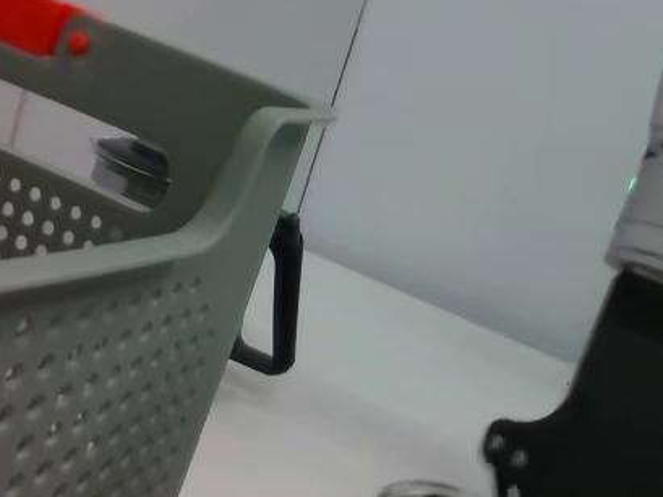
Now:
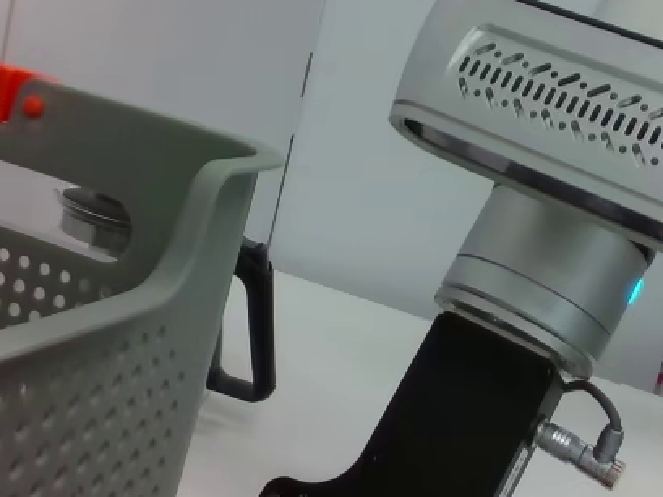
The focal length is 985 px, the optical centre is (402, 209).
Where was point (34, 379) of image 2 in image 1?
[63, 314]
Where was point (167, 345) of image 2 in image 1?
[200, 298]
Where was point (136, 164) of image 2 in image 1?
[181, 111]
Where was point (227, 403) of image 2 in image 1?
[244, 374]
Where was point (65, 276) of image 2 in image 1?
[97, 221]
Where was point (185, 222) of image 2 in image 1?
[232, 168]
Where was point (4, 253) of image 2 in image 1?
[35, 192]
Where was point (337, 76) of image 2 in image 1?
[382, 56]
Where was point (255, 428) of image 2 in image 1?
[274, 400]
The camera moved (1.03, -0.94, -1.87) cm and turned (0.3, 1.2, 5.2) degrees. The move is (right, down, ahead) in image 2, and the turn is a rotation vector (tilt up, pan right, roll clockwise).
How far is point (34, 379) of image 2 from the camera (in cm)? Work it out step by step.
In image 1: (63, 314)
Lens distortion: small
Without the rotation = (63, 314) rotated by (-0.3, -1.2, -5.2) degrees = (51, 351)
Parallax in y = 351 - 379 = -28 px
Pixels from centre = 351 - 209 = 142 px
Depth = (focal length × move down - pixels from centre × move ahead) / parallax = (985 × (-0.94) - 142 × (-1.87)) / (-28) = (-925.9 - (-265.54)) / (-28) = -660.36 / (-28) = 23.6 cm
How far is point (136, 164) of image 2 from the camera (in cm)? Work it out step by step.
In image 1: (181, 111)
Lens distortion: small
Without the rotation = (181, 111) rotated by (-0.3, -1.2, -5.2) degrees = (152, 137)
Parallax in y = 137 - 164 = -27 px
Pixels from centre = 137 - 209 = -72 px
Depth = (focal length × move down - pixels from centre × move ahead) / parallax = (985 × (-0.94) - (-72) × (-1.87)) / (-27) = (-925.9 - 134.64) / (-27) = -1060.54 / (-27) = 39.3 cm
